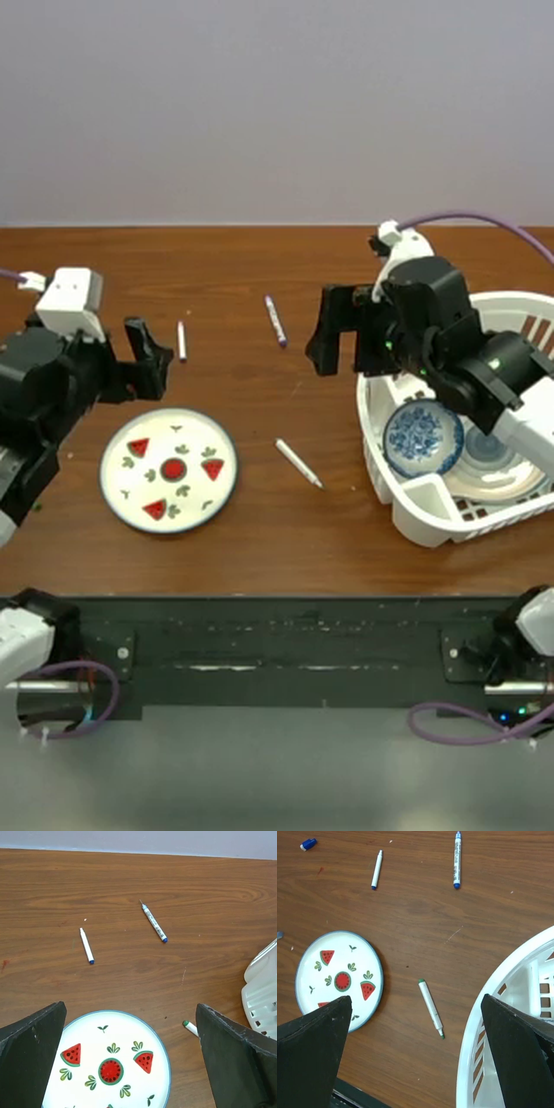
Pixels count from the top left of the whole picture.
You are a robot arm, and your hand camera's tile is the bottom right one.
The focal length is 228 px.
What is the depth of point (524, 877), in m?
0.38
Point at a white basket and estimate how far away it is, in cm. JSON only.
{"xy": [551, 937], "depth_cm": 21.5}
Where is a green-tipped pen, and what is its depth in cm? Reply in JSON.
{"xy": [430, 1008], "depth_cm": 40.2}
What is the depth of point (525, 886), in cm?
37.9
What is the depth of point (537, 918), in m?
0.37
